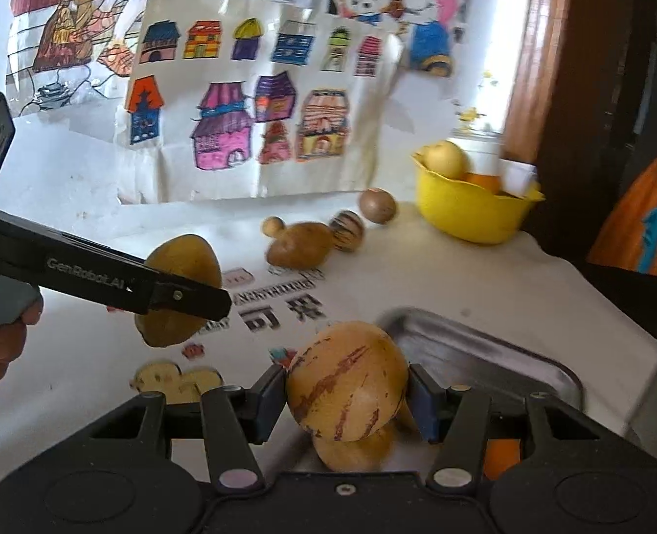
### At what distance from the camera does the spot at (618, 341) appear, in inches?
13.8 in

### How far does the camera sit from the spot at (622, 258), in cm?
75.5 cm

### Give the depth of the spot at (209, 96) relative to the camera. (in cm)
38.5 cm

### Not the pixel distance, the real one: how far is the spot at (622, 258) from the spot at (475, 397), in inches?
39.6 in

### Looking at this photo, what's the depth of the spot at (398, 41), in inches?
17.3 in

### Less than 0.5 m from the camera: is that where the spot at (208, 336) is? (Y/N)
Y

